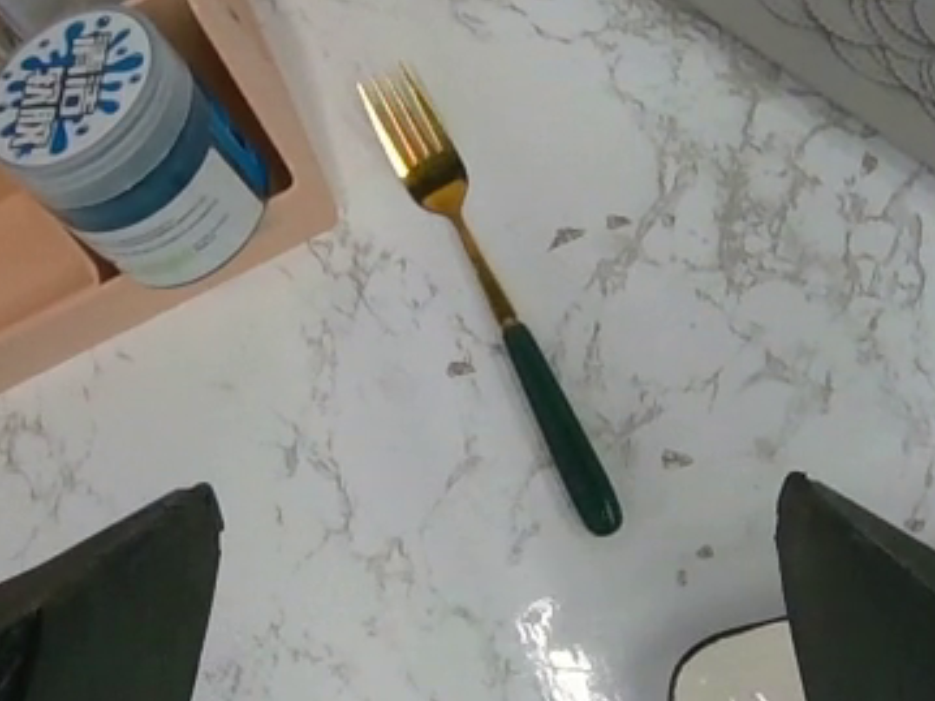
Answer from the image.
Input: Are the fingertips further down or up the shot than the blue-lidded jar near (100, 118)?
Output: Down.
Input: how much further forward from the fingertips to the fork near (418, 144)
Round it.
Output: 24 centimetres.
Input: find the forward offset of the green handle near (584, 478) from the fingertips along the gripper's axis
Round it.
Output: 12 centimetres.
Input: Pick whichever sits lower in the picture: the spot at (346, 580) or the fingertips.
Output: The spot at (346, 580).
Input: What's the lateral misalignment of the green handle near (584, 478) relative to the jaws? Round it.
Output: 3 centimetres right.
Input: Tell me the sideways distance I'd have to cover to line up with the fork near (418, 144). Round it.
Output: 3 centimetres left.
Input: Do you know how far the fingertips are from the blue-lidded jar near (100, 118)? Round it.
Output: 21 centimetres.
